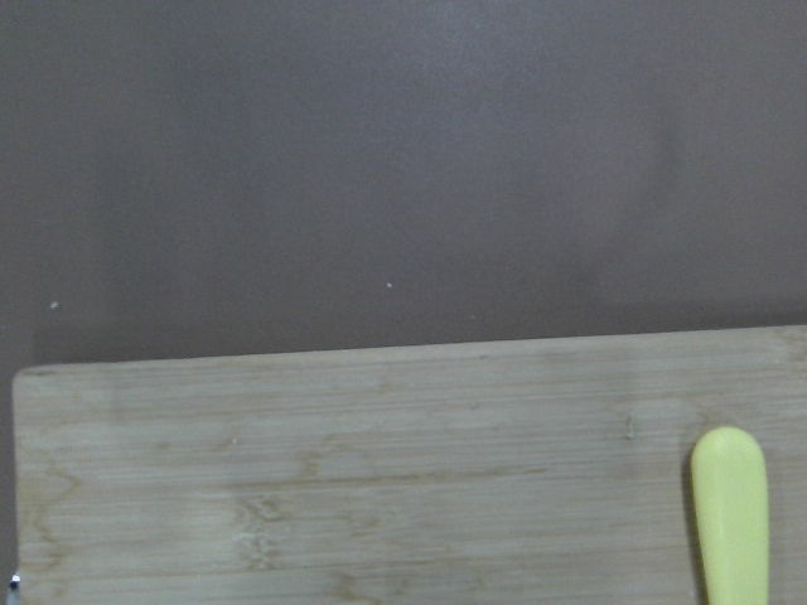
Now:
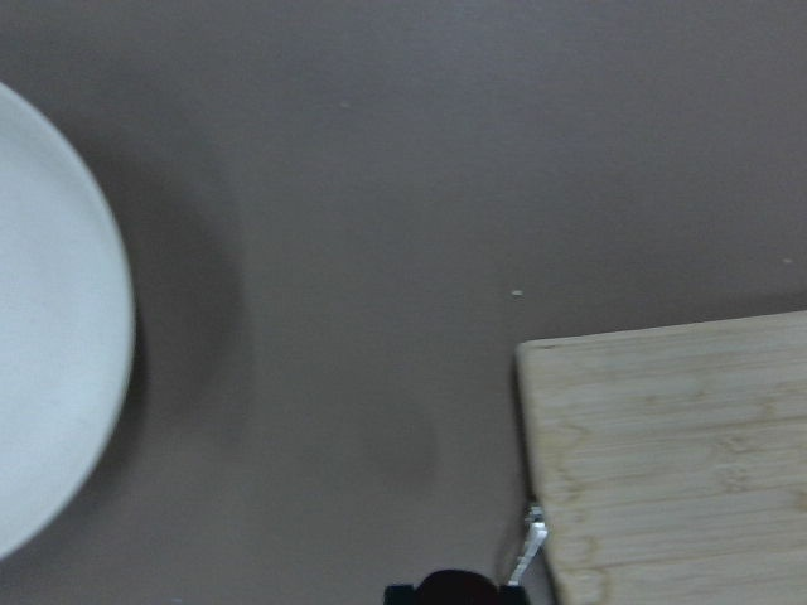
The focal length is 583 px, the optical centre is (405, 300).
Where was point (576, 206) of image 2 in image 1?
[102, 201]
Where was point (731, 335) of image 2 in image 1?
[272, 373]
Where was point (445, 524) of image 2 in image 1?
out of view
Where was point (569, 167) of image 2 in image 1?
[97, 153]
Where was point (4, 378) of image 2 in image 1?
out of view
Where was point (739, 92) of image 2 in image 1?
[313, 80]
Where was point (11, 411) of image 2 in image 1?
out of view
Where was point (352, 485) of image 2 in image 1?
out of view
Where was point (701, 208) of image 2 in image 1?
[256, 215]
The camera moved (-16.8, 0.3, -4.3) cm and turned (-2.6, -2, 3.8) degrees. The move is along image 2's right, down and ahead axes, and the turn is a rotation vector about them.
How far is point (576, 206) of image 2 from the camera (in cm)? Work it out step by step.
Match in image 1: (102, 201)
Lens distortion: small
Corrected for the turn = (102, 201) rotated by (2.6, 2, -3.8) degrees = (118, 195)
Shift in x = 118 - 576 = -458 px
Pixels from centre = 118 - 405 = -287 px
Depth = (focal length * move right - pixels from centre * move ahead) / shift = (583 * (-16.8) - (-287) * (-4.3)) / (-458) = (-9794.4 - 1234.1) / (-458) = -11028.5 / (-458) = 24.1 cm
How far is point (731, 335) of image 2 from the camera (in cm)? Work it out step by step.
Match in image 1: (272, 373)
Lens distortion: small
Corrected for the turn = (272, 373) rotated by (2.6, 2, -3.8) degrees = (298, 354)
Shift in x = 298 - 731 = -433 px
Pixels from centre = 298 - 405 = -107 px
Depth = (focal length * move right - pixels from centre * move ahead) / shift = (583 * (-16.8) - (-107) * (-4.3)) / (-433) = (-9794.4 - 460.1) / (-433) = -10254.5 / (-433) = 23.7 cm
